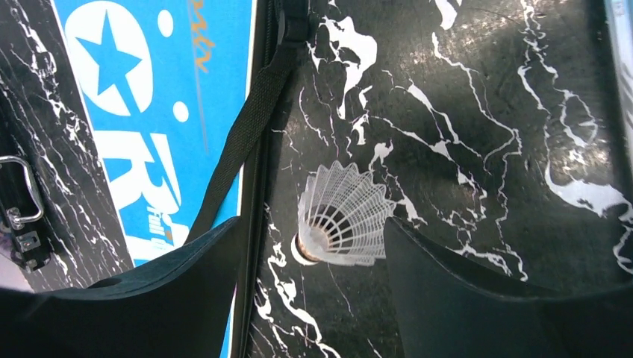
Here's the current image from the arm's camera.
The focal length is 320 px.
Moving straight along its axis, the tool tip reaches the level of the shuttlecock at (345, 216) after 43 millimetres.
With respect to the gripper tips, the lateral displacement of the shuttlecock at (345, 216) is 21 millimetres right.
